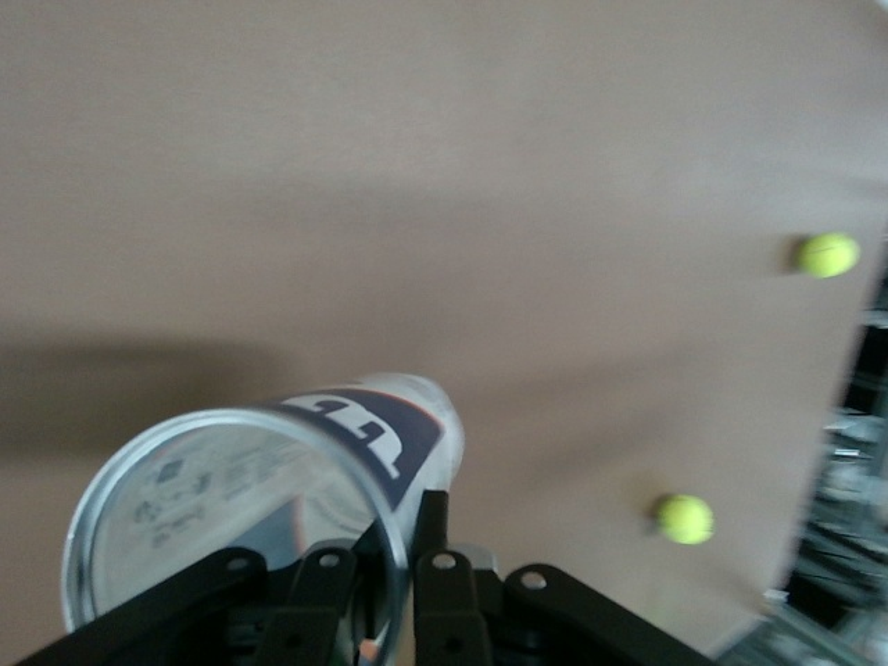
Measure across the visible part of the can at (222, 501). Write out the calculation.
Actual size ≈ 8.5 cm
Edge pixels: (82, 499), (418, 506)
Size in the image = √((418 − 82)² + (506 − 499)²) = 336 px
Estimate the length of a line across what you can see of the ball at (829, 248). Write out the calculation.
Actual size ≈ 6.6 cm
Edge pixels: (829, 233), (829, 276)
Size in the image = 276 − 233 = 43 px
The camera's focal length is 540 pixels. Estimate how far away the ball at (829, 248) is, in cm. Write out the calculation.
Distance = focal length × actual size / size in the image = 540 × 6.6 / 43 = 82.9 cm
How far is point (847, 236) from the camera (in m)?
0.939
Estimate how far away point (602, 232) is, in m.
0.559
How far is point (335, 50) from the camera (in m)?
0.356
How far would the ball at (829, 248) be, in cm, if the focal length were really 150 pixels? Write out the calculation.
Distance = focal length × actual size / size in the image = 150 × 6.6 / 43 = 23.0 cm
